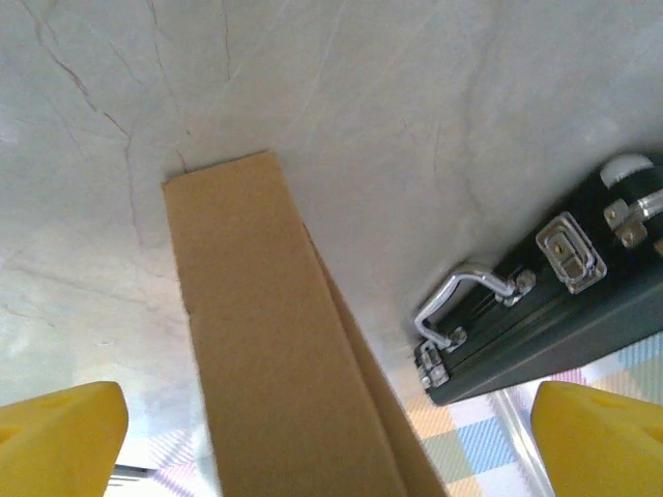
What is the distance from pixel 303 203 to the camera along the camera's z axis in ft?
0.58

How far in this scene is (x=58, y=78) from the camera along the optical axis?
4.09 inches

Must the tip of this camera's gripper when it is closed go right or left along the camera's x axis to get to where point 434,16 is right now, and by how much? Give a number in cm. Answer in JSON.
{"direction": "right", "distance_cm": 3.1}

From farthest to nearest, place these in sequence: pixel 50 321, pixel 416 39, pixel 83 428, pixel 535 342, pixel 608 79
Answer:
pixel 535 342 → pixel 50 321 → pixel 608 79 → pixel 416 39 → pixel 83 428

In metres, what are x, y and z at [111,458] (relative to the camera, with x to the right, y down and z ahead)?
(-0.048, 0.046, 0.089)

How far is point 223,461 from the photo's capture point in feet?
0.31

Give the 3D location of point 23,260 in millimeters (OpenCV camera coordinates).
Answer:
(-119, 4, 159)

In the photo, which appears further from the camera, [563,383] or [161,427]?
[161,427]

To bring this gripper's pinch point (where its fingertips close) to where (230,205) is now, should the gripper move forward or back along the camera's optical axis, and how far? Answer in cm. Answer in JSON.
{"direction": "forward", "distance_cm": 4.1}

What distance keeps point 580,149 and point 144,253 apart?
211mm

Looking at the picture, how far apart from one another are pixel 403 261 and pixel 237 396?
0.556 feet

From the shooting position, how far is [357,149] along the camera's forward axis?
157 mm

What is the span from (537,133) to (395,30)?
0.313 ft

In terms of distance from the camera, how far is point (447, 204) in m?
0.21

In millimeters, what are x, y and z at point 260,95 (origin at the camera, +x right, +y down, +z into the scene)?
(-20, -47, 124)

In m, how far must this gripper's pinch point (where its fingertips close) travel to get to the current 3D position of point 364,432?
0.01

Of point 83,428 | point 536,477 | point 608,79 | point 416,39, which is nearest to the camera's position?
point 83,428

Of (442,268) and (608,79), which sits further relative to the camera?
(442,268)

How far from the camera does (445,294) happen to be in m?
0.30

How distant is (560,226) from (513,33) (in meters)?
0.13

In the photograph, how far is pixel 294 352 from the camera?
0.11 meters

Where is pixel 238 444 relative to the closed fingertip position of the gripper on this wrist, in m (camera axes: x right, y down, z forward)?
(-0.021, 0.011, 0.003)

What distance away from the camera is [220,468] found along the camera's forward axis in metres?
0.09

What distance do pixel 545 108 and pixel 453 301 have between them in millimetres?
203

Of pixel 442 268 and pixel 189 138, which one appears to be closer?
pixel 189 138

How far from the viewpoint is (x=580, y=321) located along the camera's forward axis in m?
0.24

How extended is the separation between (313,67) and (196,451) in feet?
2.28
